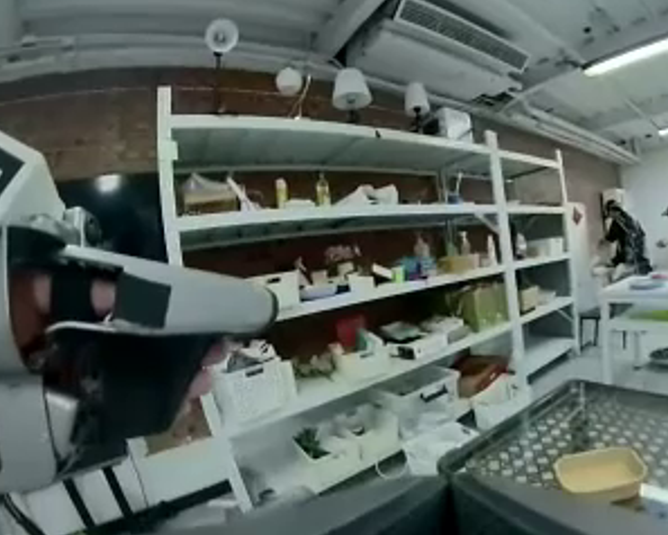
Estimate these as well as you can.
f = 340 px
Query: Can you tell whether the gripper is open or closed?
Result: No, the dark and grey parts at the left don't show clearly whether the gripper is open or closed.
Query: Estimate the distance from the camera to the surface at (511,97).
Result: Its depth is about 2.81 meters.
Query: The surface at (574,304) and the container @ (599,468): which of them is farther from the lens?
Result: the surface at (574,304)
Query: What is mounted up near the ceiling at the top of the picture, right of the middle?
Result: An air conditioning unit
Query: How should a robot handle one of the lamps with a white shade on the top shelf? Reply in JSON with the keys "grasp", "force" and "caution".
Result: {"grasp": "hold it by the stem or base, not the shade", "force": "gentle", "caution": "keep it upright and watch for a trailing cord"}
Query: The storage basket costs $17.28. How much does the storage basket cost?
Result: The storage basket costs $17.28.
